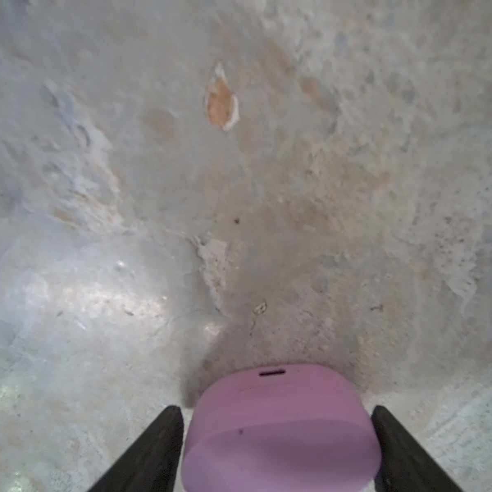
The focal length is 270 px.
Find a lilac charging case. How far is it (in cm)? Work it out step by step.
Position in the image: (282, 429)
Edges: (189, 428), (373, 428)
Size in the image = 373 - 189 = 184 px
Actual size: about 5.2 cm
Distance = focal length * actual size / size in the image = 270 * 5.2 / 184 = 7.6 cm
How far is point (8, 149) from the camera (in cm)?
6.8
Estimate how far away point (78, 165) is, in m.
0.070
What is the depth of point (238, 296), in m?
0.086
